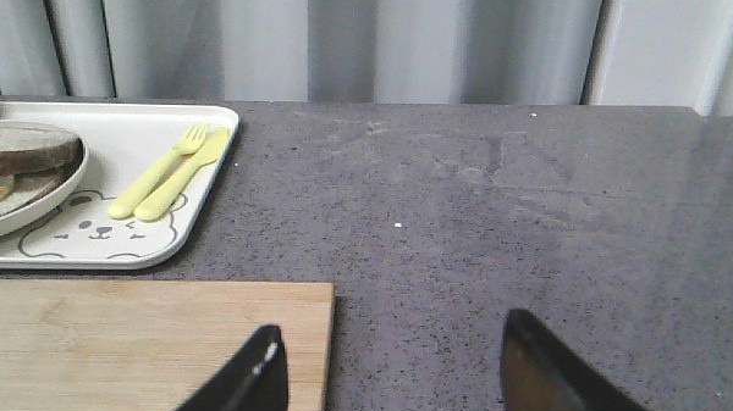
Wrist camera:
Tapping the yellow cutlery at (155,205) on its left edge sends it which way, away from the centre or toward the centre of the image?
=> toward the centre
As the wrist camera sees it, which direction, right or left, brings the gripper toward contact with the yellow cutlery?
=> left
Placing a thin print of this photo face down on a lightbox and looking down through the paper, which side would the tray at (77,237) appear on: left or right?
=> right
